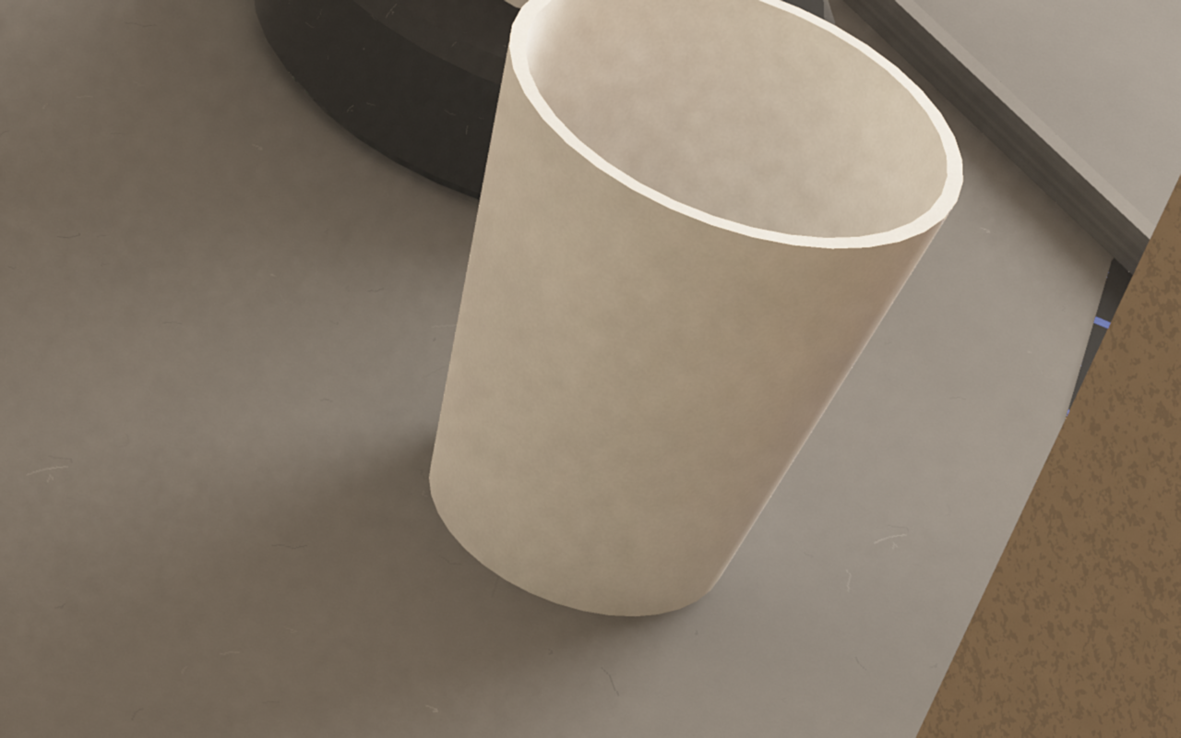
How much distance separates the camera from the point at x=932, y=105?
around 0.756 metres
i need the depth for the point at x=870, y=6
around 0.983 metres
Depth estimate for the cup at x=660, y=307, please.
around 0.713 metres
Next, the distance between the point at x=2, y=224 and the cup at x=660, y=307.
around 0.162 metres
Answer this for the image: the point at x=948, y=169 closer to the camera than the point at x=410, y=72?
yes
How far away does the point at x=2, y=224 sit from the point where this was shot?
around 0.807 metres
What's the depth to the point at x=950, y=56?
around 0.964 metres
